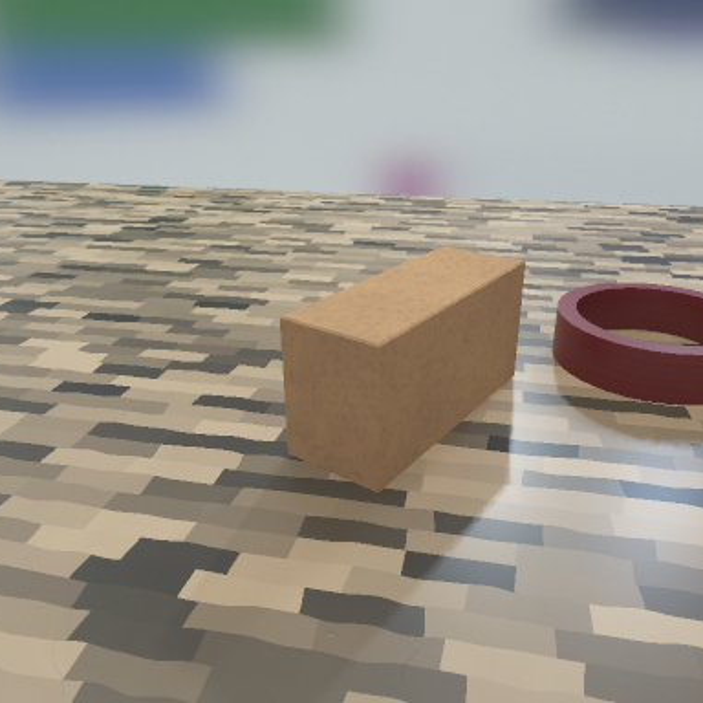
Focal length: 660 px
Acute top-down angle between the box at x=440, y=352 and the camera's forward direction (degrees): 38
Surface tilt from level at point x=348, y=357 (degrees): 90
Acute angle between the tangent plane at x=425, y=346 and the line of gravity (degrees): 0
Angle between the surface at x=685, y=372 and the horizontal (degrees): 90
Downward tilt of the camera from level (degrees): 25
